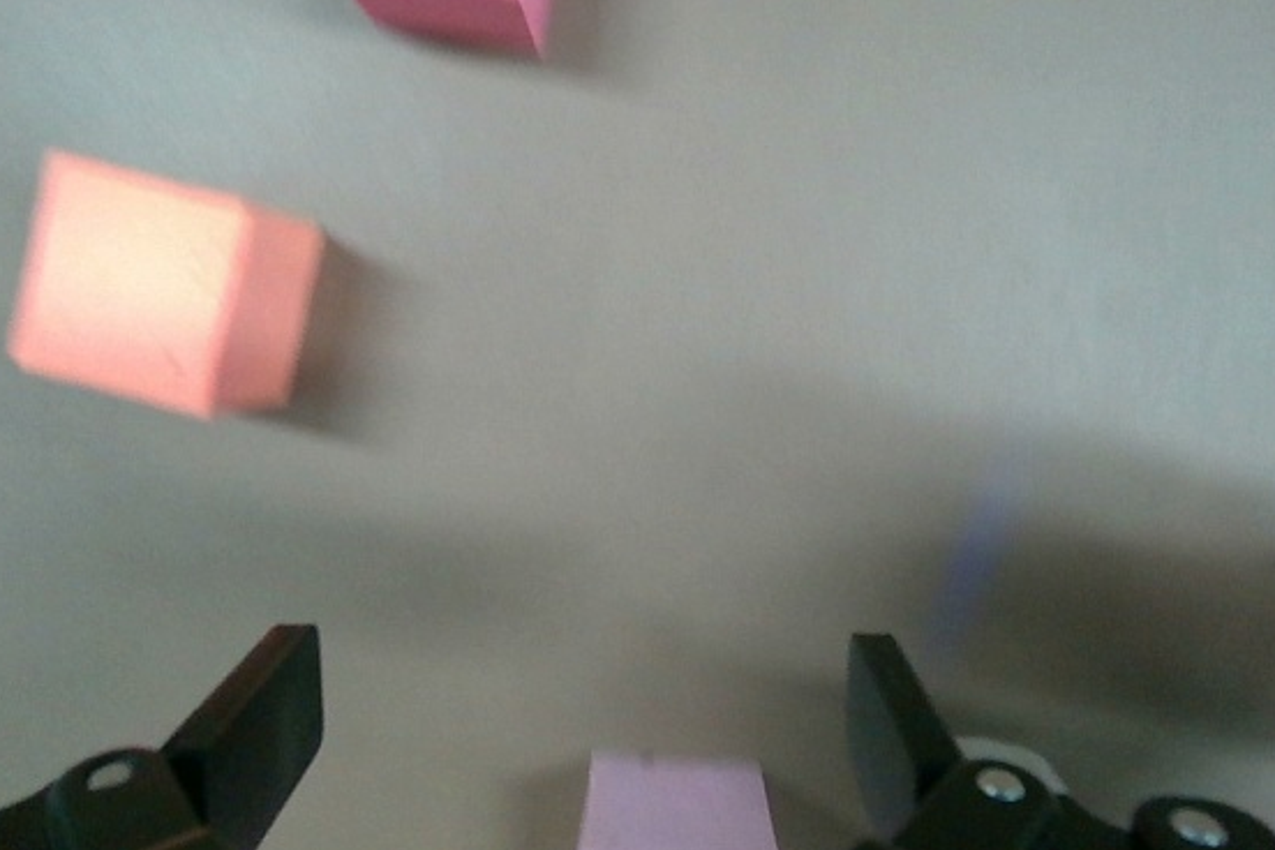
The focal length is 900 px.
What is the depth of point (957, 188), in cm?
31.0
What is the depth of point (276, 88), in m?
0.312
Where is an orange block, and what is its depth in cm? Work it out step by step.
Position in the image: (165, 294)
Edges: (137, 398), (190, 185)
Size in the image = √((190 − 137)² + (398 − 185)²) = 219 px
Physical size ≈ 6.3 cm
Distance from the camera = focal length × physical size / size in the image = 900 × 6.3 / 219 = 25.9 cm
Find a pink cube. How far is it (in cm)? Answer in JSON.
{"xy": [668, 821], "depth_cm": 27.2}
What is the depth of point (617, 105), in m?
0.311
